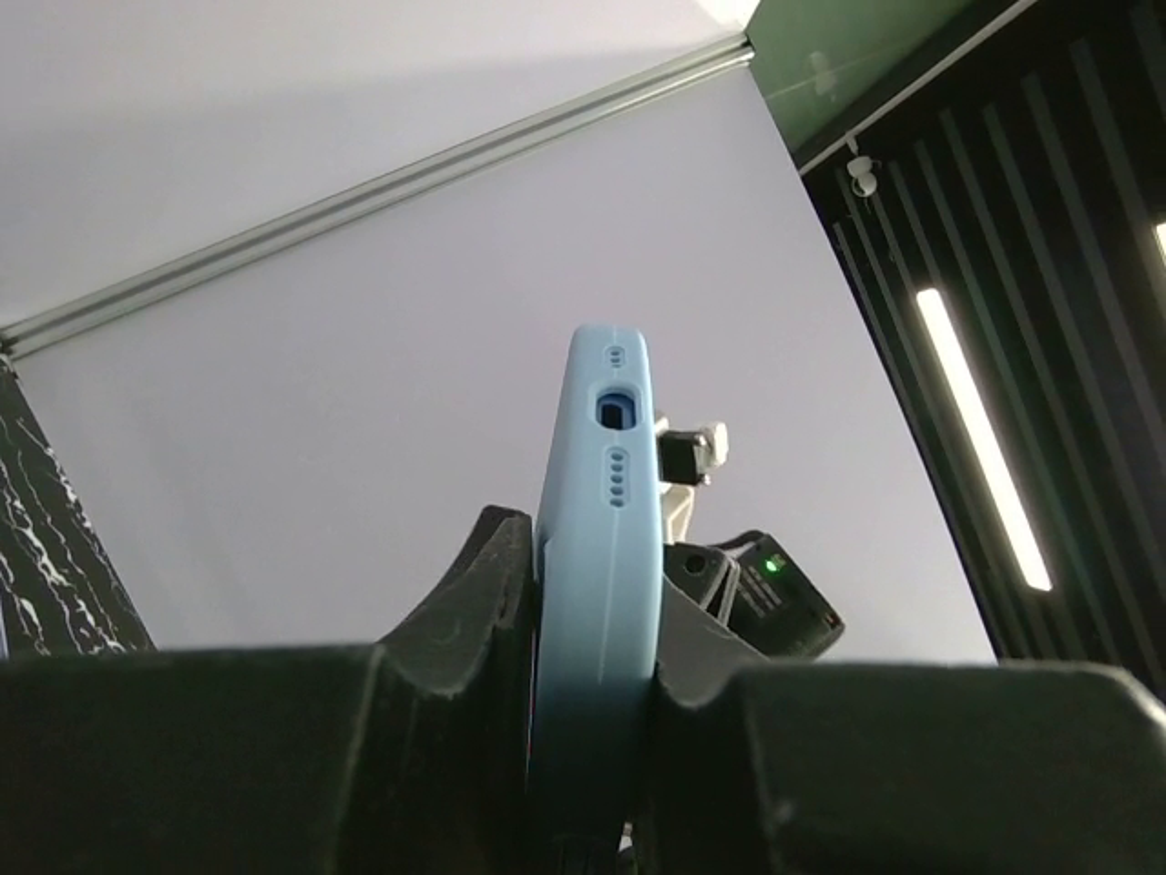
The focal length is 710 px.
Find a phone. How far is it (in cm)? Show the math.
Pixel: (596, 527)
Opposite edges: (540, 597), (662, 601)
Span in the image = √((662 - 540)² + (601 - 597)²) = 122 px
Actual span ≈ 1.4 cm
Depth = focal length × actual span / span in the image = 710 × 1.4 / 122 = 8.1 cm
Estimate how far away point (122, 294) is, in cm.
80.4
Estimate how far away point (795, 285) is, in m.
0.923
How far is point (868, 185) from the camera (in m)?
2.394
